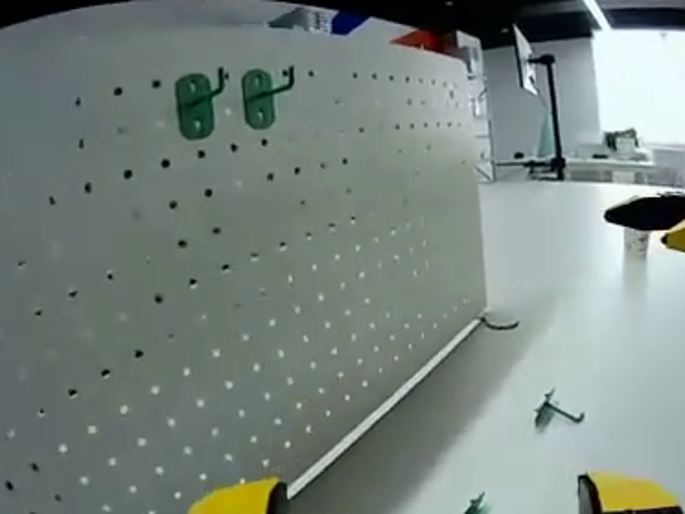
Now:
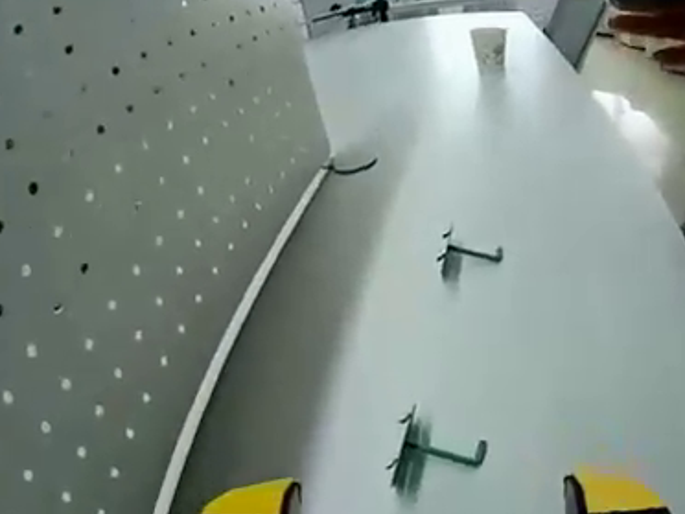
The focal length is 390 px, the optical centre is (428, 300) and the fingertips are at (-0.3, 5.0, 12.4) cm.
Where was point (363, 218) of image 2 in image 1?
[494, 368]
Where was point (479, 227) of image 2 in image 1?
[575, 394]
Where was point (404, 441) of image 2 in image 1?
[466, 512]
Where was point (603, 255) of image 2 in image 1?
[658, 433]
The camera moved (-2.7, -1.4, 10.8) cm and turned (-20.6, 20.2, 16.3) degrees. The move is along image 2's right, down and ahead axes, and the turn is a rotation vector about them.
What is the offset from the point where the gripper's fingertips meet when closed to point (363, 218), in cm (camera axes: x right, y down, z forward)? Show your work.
In image 1: (494, 368)
Lens distortion: too large to triangulate
Depth by eye ≈ 34.5 cm
Right of the camera ≈ -5.9 cm
Down from the camera ≈ -7.4 cm
From the fingertips = (right, down, depth) − fingertips = (-5.9, -7.4, 34.5) − (-0.3, 5.0, 12.4) = (-5.6, -12.4, 22.1) cm
Would the fingertips close on that exact spot? no
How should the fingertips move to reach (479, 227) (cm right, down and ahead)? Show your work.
In image 1: (575, 394)
Lens distortion: too large to triangulate
Depth by eye ≈ 31.3 cm
Right of the camera = (x − centre x) × depth ÷ focal length = (479 − 428) × 31.3 ÷ 390 = 4.1 cm
Down from the camera = (y − centre y) × depth ÷ focal length = (227 − 300) × 31.3 ÷ 390 = -5.9 cm
From the fingertips = (right, down, depth) − fingertips = (4.1, -5.9, 31.3) − (-0.3, 5.0, 12.4) = (4.4, -10.9, 18.9) cm
Would the fingertips close on that exact spot? no
